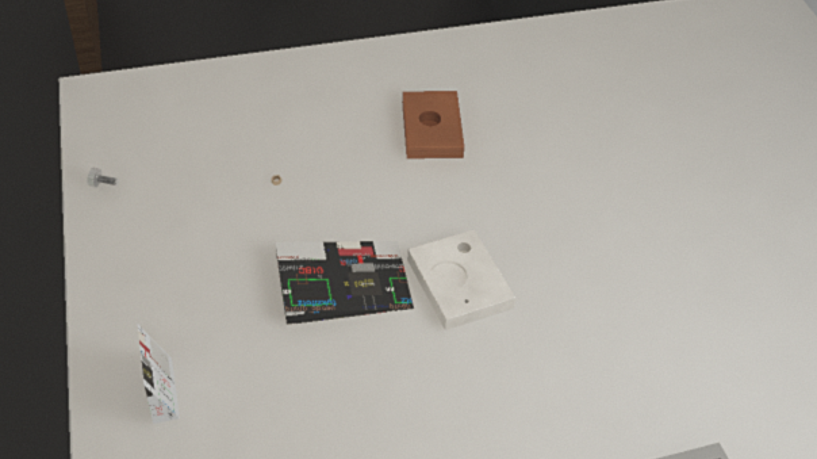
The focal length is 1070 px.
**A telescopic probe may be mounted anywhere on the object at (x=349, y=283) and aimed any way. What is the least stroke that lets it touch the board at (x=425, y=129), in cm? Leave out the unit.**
11.0

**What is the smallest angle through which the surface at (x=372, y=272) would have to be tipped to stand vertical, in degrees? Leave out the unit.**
80

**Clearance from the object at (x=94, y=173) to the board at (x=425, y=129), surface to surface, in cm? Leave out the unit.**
29.2

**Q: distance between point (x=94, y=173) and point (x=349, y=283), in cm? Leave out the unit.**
28.4

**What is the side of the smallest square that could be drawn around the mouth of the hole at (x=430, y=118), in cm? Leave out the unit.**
2.4

